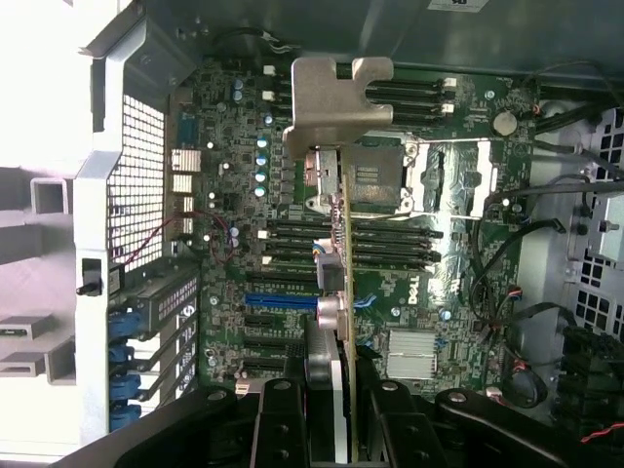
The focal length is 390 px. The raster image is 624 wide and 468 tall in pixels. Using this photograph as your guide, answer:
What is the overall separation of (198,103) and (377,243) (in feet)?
0.64

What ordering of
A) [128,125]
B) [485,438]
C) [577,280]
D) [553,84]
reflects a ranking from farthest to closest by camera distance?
[577,280] → [553,84] → [128,125] → [485,438]

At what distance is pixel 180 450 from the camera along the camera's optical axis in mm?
86

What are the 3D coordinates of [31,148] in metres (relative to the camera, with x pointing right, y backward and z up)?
(-0.260, -0.352, 0.083)

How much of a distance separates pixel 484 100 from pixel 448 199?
8.8 centimetres

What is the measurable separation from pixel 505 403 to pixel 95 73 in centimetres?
40.7

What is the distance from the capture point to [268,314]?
348mm

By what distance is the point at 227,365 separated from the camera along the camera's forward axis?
357mm

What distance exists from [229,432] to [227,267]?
0.843ft

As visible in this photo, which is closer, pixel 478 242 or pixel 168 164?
pixel 168 164

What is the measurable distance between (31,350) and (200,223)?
0.694ft

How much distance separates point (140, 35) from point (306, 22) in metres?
0.11

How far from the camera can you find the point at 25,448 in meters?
0.38

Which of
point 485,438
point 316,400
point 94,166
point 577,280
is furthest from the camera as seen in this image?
point 577,280

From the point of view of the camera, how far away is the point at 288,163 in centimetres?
32.8

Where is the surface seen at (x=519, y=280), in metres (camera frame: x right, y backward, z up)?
(0.195, -0.357, -0.039)

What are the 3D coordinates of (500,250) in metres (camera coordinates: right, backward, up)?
(0.161, -0.324, -0.010)

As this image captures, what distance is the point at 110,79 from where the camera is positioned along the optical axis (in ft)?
0.64

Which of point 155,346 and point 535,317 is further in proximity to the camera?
point 535,317

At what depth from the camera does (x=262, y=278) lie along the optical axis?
0.34 meters

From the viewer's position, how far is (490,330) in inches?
13.51

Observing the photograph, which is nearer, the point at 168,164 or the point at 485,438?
the point at 485,438

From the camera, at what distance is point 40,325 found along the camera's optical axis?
353 mm
